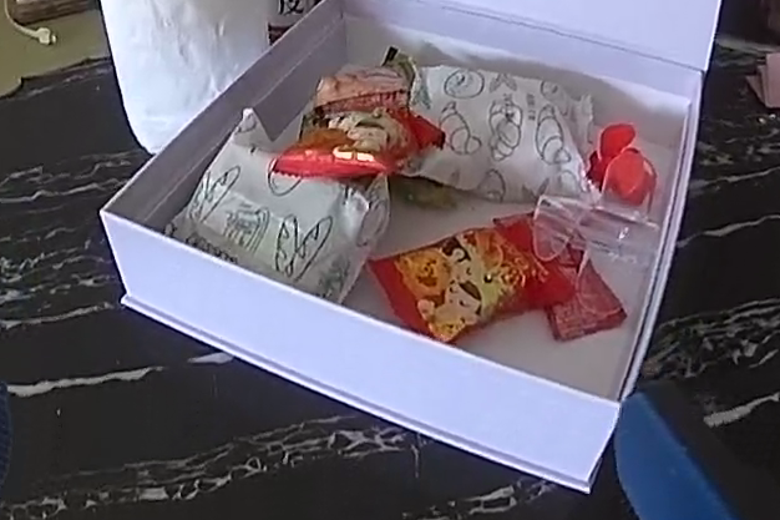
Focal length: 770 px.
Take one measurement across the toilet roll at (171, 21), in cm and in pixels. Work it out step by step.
Physical size ≈ 8.7 cm
Edges: (106, 35), (266, 3)
Size in pixels = √((266 - 106)² + (35 - 3)²) = 163 px
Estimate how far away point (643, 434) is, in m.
0.10
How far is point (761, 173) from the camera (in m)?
0.39
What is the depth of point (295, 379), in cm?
31.3
